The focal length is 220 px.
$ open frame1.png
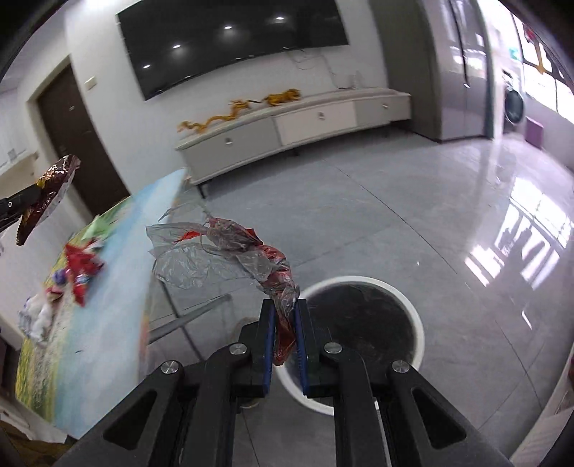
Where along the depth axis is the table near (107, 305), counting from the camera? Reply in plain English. It's 210 mm away.
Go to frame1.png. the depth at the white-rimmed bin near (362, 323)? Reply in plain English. It's about 457 mm away.
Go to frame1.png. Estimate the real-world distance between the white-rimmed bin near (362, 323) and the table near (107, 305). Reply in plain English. I'd say 482 mm.
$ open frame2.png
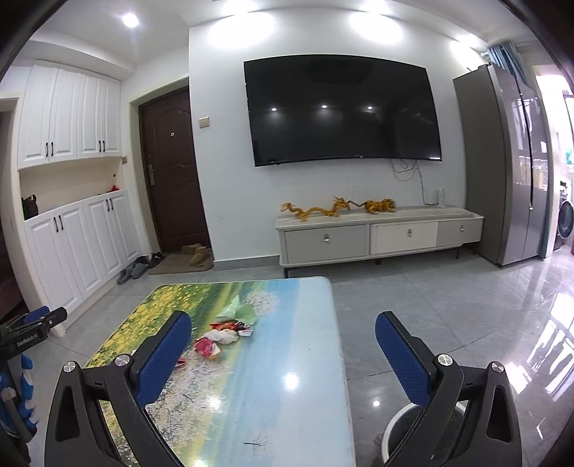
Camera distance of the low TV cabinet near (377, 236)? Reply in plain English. About 1457 mm from the camera.
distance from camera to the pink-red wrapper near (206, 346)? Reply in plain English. 380 mm or so.
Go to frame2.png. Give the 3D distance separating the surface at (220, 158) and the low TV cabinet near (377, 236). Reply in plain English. approx 1305 mm
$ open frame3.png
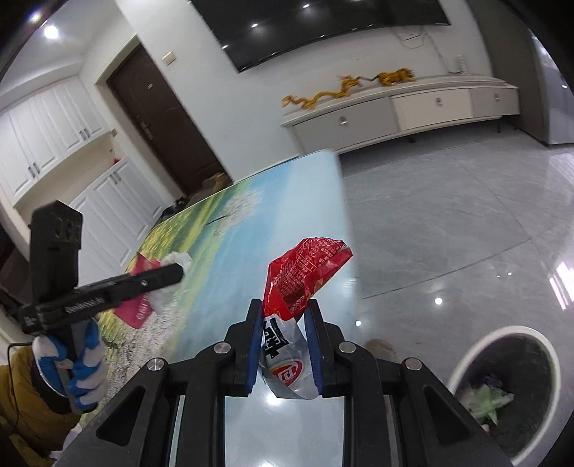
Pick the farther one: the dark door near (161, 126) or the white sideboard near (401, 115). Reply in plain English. That's the dark door.
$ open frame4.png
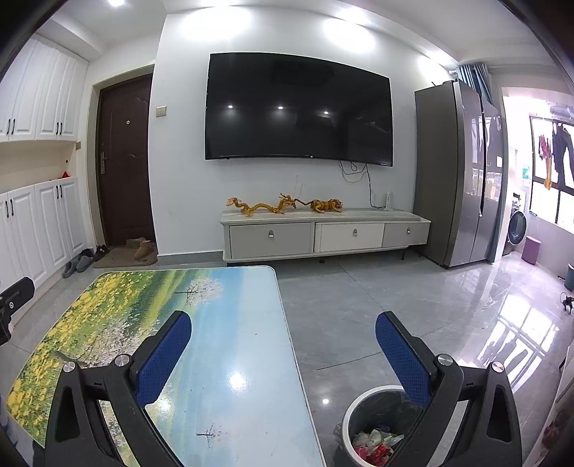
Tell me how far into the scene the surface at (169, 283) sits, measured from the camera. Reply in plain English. Approximately 528 mm.
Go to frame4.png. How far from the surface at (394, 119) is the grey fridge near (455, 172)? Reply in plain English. Straight line: 761 mm.
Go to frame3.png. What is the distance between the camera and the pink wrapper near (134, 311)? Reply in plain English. About 165 mm from the camera.
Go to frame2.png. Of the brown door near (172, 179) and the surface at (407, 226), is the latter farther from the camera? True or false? false
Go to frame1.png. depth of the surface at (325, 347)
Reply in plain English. 75 mm.
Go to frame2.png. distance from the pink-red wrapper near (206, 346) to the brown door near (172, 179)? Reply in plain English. Roughly 2364 mm.
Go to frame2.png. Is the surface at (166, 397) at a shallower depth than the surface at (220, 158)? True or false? true
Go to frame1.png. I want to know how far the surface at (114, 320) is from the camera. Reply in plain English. Close to 190 mm.
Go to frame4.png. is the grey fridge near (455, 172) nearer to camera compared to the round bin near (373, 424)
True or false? false
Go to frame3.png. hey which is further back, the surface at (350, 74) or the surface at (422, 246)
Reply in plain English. The surface at (350, 74) is the farther one.
